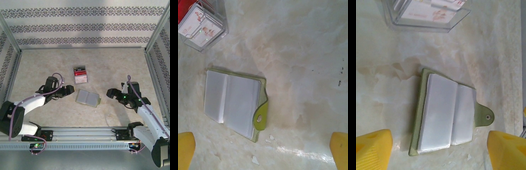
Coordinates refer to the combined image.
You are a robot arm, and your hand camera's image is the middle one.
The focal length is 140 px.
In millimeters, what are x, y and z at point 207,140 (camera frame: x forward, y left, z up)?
(323, 131, -130)

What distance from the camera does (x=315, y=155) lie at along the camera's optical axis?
0.544 feet

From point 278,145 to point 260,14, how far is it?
204 millimetres

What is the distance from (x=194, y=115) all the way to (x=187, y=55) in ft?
0.569

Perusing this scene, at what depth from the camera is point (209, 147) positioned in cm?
31.6

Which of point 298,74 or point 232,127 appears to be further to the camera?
point 232,127

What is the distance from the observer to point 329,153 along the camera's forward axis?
15.8 cm

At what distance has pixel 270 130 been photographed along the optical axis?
20.8 cm

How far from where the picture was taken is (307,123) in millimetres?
173

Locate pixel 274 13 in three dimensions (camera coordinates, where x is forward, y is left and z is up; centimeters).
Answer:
(20.6, -1.7, 10.6)

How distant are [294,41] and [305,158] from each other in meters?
0.152

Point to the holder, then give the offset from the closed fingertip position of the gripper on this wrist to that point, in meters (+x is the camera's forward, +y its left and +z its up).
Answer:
[201,25], offset (0.173, 0.118, 0.152)

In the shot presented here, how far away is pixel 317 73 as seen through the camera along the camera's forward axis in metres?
0.166

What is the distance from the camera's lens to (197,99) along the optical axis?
1.159 ft

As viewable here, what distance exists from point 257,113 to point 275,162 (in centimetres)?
8.2

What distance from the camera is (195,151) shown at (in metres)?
0.362

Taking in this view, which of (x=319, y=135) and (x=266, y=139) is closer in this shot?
(x=319, y=135)

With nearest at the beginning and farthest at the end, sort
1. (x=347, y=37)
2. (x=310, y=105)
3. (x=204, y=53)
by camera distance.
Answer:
1. (x=347, y=37)
2. (x=310, y=105)
3. (x=204, y=53)
